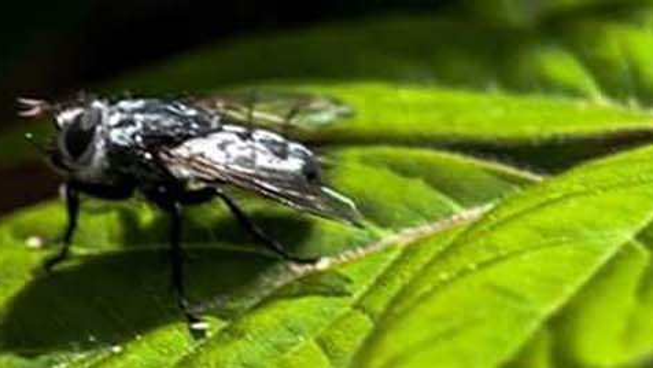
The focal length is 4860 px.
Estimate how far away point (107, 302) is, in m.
0.151
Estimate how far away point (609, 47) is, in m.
0.167
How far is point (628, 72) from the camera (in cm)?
16.6
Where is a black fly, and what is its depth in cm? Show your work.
Pixel: (180, 166)
Edges: (22, 114), (354, 203)
Size in the image = sqrt((354 - 22)^2 + (203 - 114)^2) = 344 px
Physical size: about 1.2 cm
Depth = focal length * physical size / size in the image = 4860 * 1.2 / 344 = 17.0 cm
